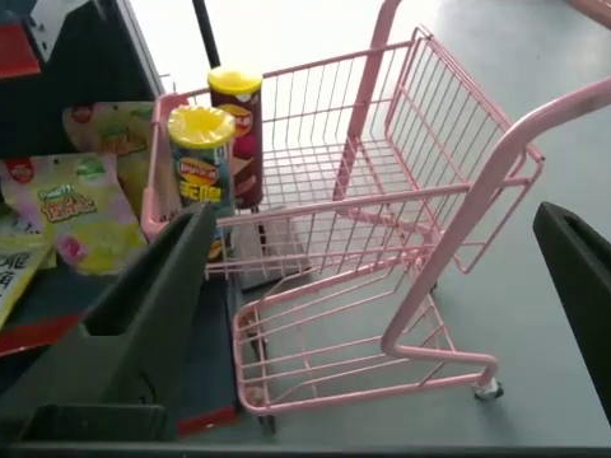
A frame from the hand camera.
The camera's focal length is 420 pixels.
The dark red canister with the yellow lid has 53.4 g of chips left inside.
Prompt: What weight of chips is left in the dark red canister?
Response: 53.4 g

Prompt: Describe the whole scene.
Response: A pink wire cart with an upper basket and a lower rack stands on a pale gray floor. Two tall canisters with yellow lids are at the left end of the basket, and bright snack packets sit on a dark shelf to the left. Dark gripper parts are visible at the left and right edges.

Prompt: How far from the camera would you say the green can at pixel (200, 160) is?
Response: 18.1 in.

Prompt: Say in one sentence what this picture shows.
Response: A pink wire shopping cart holding two snack canisters stands beside a dark shelf with colorful snack bags, seen between the dark jaws of a gripper.

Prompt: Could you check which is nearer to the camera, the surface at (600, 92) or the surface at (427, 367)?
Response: The surface at (600, 92).

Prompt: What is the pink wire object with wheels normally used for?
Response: It is used to carry items while shopping.

